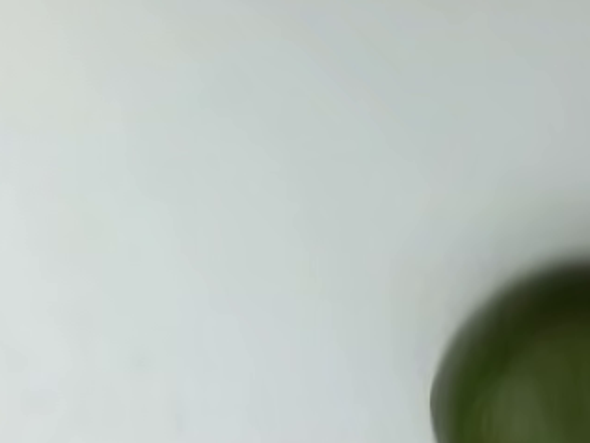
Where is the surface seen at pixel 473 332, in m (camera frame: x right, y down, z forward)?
(0.048, 0.030, 0.306)

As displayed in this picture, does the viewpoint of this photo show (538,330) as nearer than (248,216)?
Yes

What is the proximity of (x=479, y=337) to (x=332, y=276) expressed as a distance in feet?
0.163

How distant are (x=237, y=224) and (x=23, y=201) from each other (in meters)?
0.063

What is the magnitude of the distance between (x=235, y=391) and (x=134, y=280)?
0.044 metres

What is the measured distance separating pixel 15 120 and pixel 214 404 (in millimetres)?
101

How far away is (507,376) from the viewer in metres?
0.275

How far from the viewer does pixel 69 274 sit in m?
0.331

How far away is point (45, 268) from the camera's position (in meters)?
0.331

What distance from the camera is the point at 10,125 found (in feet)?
1.083

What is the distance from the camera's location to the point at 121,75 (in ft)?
1.068

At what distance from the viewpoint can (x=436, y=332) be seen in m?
0.320

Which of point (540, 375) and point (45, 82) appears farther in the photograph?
point (45, 82)

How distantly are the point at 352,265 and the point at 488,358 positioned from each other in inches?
2.21

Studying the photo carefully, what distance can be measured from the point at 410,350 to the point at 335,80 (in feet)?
0.260

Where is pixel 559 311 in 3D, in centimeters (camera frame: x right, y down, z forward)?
(6.6, 2.3, 28.2)

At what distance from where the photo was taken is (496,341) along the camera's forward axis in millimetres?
283

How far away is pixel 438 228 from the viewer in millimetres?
319

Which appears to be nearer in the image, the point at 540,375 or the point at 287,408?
the point at 540,375

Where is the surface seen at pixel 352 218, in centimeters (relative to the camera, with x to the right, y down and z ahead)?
(1.6, -0.1, 32.1)

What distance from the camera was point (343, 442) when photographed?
32.5 centimetres
